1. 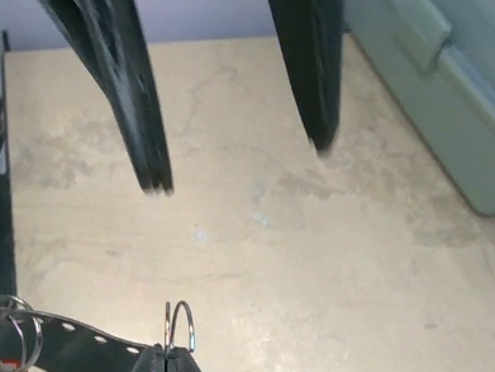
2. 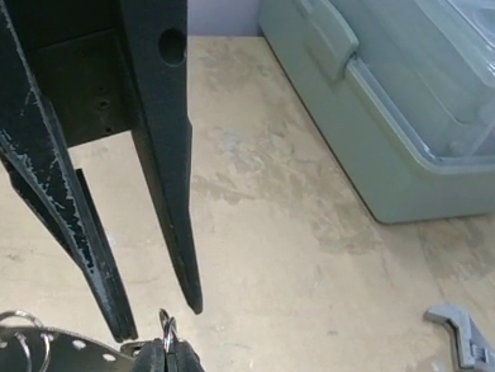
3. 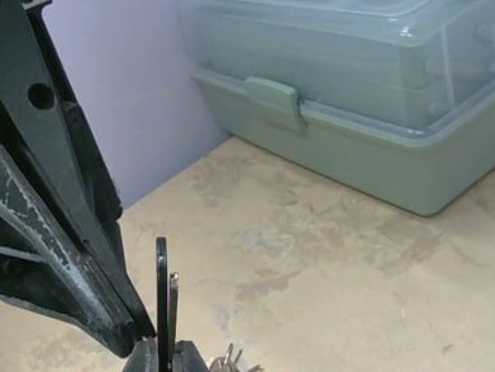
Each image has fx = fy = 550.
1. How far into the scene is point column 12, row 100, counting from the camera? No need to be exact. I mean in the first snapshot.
64 cm.
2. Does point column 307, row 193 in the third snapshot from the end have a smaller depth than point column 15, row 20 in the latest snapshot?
No.
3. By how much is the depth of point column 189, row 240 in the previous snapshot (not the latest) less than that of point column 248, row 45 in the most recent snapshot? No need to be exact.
53 cm.
